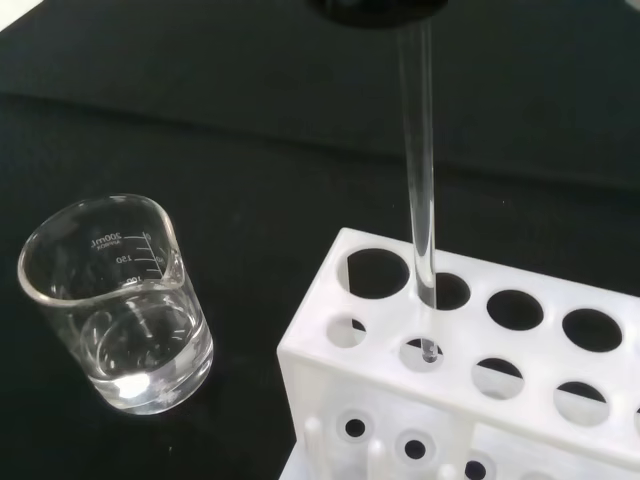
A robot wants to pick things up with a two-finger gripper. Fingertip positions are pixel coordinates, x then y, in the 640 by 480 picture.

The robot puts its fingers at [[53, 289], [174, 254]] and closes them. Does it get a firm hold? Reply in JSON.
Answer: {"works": false, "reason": "too_narrow"}

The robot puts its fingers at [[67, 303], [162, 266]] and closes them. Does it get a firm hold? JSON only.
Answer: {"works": false, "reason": "too_narrow"}

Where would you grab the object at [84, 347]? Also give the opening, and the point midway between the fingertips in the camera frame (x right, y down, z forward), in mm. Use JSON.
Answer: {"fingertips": [[20, 331], [202, 245]], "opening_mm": 90, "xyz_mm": [-98, 21, 293]}

